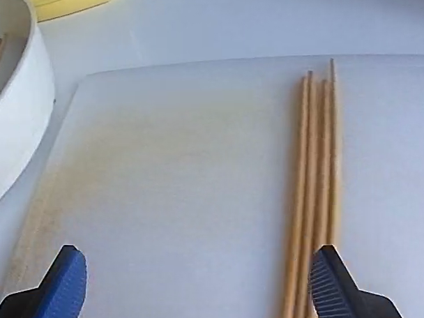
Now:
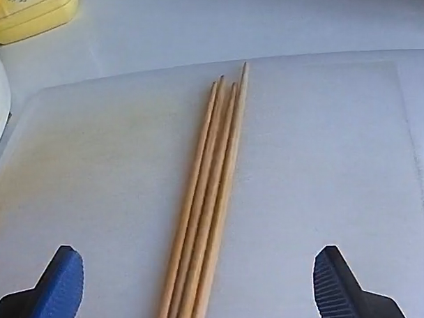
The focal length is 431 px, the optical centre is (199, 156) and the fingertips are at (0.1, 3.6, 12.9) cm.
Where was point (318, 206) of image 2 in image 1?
[423, 213]
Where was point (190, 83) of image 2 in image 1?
[274, 77]
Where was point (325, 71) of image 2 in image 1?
[413, 74]
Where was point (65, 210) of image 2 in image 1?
[142, 213]
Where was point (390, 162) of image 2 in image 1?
out of view
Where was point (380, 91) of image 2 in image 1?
out of view
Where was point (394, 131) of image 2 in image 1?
out of view
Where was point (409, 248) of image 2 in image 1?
out of view
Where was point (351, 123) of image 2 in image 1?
out of view
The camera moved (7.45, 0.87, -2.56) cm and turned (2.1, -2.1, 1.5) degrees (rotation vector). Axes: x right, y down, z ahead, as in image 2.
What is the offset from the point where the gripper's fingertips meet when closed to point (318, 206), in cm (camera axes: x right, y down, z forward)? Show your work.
In image 1: (423, 213)
Lens distortion: too large to triangulate
Depth ≈ 25.0 cm
Right of the camera ≈ 7.1 cm
Down from the camera ≈ 3.0 cm
Offset = (right, down, depth) - fingertips = (7.1, 3.0, 25.0) - (0.1, 3.6, 12.9) = (7.0, -0.6, 12.1) cm
Would closing now pinch that exact spot? no
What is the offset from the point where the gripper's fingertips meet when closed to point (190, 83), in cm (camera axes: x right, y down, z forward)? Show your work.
In image 1: (274, 77)
Lens distortion: small
Corrected for the turn = (274, 77) rotated by (-2.1, 2.1, -1.5) degrees = (288, 91)
Parallax in x = 288 - 190 = 98 px
Pixels from centre = 288 - 199 = 89 px
Depth = (focal length × move right - pixels from centre × move ahead) / parallax = (431 × 7.45 - 89 × (-2.56)) / 98 = (3210.95 - (-227.84)) / 98 = 3438.79 / 98 = 35.1 cm
Right of the camera = (x - centre x) × depth / focal length = (190 - 199) × 35.1 / 431 = -0.7 cm
Down from the camera = (y - centre y) × depth / focal length = (83 - 156) × 35.1 / 431 = -5.9 cm
Offset = (right, down, depth) - fingertips = (-0.7, -5.9, 35.1) - (0.1, 3.6, 12.9) = (-0.8, -9.5, 22.2) cm
Would closing now pinch that exact spot? no
